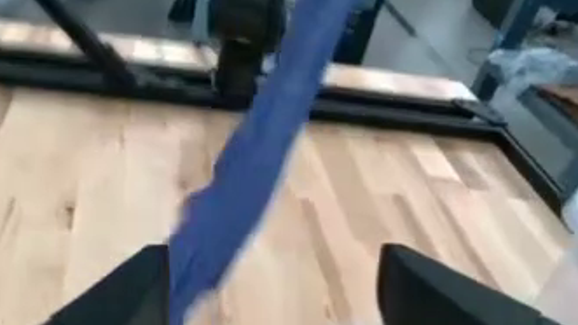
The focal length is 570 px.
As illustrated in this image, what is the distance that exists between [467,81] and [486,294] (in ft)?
9.802

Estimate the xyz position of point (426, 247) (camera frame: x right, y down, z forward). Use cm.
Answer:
(13.4, 8.4, 57.6)

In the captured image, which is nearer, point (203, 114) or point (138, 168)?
point (138, 168)

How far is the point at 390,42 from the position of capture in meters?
3.147

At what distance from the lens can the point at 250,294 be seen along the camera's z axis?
46.2cm

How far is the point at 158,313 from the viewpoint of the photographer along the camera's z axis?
3.46 inches

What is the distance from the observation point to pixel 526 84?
6.181 feet

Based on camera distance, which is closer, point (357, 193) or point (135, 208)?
point (135, 208)

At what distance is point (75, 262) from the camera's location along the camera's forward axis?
0.438 meters

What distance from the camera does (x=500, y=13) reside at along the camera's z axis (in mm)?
3713

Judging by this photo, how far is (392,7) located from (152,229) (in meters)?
3.445

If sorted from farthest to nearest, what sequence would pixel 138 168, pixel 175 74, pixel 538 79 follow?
pixel 538 79, pixel 175 74, pixel 138 168

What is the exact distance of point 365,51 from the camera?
2.957m

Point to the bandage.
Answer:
(278, 98)

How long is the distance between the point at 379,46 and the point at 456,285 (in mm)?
3071

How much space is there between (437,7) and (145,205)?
371.7 centimetres

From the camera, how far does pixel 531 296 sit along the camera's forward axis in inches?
21.74

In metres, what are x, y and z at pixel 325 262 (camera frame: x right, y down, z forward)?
(0.031, 0.091, 0.517)
